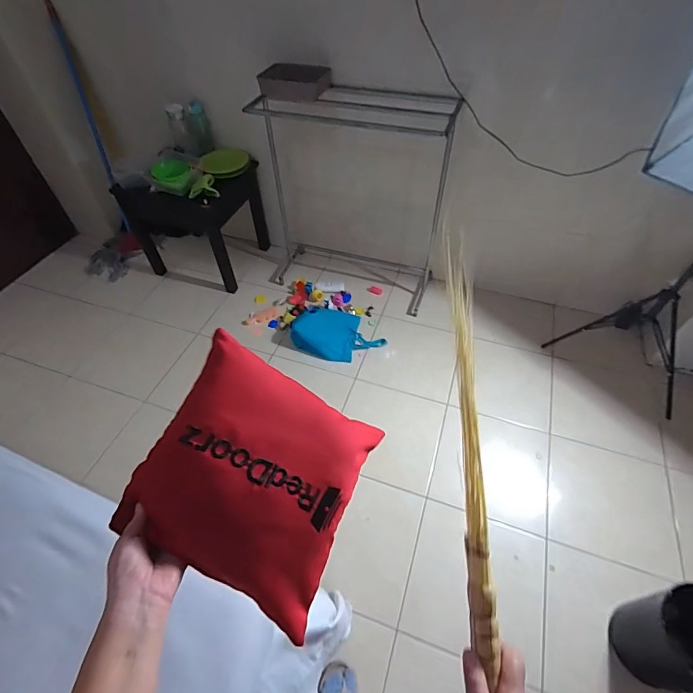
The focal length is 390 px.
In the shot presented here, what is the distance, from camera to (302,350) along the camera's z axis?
176.1 cm

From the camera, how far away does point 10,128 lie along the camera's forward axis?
193.6 centimetres

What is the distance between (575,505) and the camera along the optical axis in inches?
53.14

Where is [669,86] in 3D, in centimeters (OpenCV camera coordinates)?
(96.3, -77.6, 116.0)

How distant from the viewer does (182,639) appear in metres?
0.602

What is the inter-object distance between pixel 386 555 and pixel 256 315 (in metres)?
1.195

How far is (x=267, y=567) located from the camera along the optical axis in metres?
0.418

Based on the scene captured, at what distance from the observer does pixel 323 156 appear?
184.0 cm

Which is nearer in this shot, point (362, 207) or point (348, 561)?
point (348, 561)

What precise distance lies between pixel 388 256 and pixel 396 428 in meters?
1.020

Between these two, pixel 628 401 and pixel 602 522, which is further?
pixel 628 401

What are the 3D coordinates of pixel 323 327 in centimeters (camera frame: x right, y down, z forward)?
(-10.7, -8.7, 178.3)

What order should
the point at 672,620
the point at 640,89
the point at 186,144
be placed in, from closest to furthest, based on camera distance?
the point at 672,620, the point at 640,89, the point at 186,144

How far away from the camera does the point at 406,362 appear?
1.713 metres

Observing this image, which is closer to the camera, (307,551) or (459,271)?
(307,551)

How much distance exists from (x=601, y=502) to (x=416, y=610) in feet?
2.445

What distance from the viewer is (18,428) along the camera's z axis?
1.615 m

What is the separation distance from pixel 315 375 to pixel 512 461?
855mm

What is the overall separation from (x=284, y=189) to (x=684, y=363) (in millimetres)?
1939

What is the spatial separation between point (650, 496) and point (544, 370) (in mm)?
535

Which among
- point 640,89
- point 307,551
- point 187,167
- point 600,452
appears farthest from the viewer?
point 187,167

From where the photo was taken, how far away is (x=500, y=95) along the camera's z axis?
145.4 centimetres

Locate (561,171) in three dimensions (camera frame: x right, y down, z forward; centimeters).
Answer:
(81.6, -66.7, 148.1)
